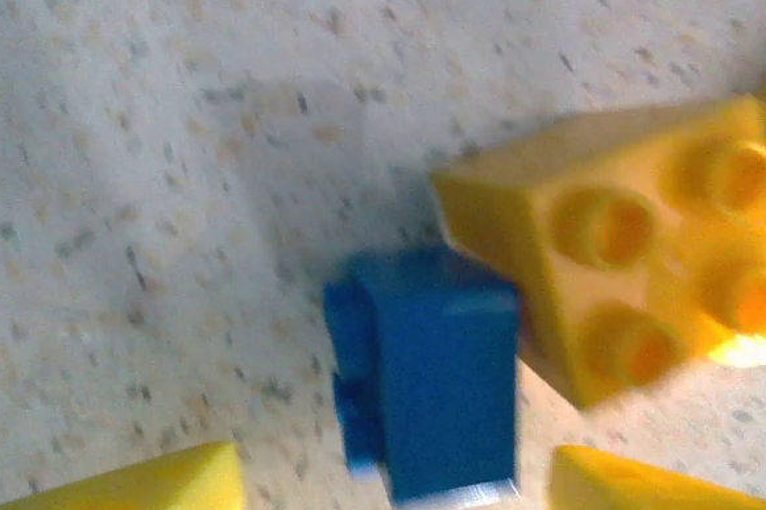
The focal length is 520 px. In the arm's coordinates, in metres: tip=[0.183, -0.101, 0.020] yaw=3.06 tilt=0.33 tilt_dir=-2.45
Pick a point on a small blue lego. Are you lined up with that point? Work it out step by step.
Small blue lego: at (422, 322)
Going straight down, the gripper lands at: (379, 436)
Offset right in the image ≈ -0.001 m
Offset up in the image ≈ 0.034 m
Image right, in the arm's axes = (cos(yaw), sin(yaw)) = (cos(3.06), sin(3.06)) = (-0.997, 0.082)
Image up, in the arm's axes = (-sin(yaw), cos(yaw)) = (-0.082, -0.997)
Move = offset right * image right + offset up * image up = -0.001 * (-0.997, 0.082) + 0.034 * (-0.082, -0.997) = (-0.002, -0.034) m
New position = tip + move = (0.183, -0.101) + (-0.002, -0.034) = (0.181, -0.135) m
Length of the move = sqrt((-0.002)^2 + (-0.034)^2) = 0.034 m
Lined up (within 0.02 m)? 0.034 >= 0.02, so no
